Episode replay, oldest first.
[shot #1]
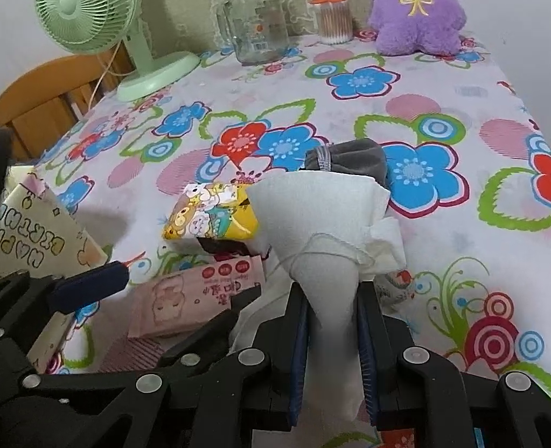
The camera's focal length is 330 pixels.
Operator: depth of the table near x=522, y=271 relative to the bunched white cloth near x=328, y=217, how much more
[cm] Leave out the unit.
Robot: 3.3
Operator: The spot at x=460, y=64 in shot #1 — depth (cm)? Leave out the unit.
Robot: 33.3
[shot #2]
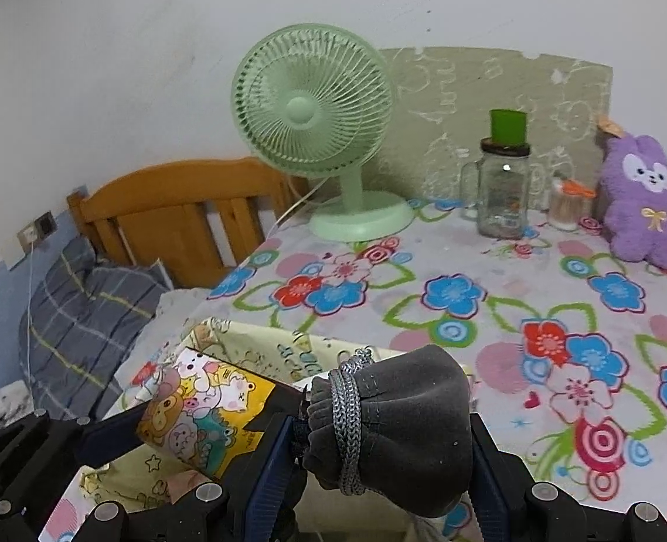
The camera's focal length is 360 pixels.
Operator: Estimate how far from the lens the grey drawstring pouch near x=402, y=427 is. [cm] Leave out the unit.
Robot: 9.3
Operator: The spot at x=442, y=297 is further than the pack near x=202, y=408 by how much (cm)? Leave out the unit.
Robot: 25.9
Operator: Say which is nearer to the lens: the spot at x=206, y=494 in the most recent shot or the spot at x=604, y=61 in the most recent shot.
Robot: spot at x=206, y=494 in the most recent shot
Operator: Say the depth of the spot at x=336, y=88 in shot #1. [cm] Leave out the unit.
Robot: 34.3
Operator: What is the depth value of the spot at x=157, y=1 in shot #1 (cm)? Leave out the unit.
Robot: 54.6
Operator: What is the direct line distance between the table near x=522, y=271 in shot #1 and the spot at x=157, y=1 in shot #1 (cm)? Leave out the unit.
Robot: 74.0
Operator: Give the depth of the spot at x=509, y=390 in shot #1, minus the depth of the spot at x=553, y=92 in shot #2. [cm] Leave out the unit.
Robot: -40.2
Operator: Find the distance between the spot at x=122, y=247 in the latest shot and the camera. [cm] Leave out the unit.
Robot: 108.2
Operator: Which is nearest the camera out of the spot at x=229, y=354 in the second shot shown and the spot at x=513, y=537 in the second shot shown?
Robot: spot at x=513, y=537 in the second shot shown
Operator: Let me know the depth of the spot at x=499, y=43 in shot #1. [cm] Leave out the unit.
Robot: 42.4
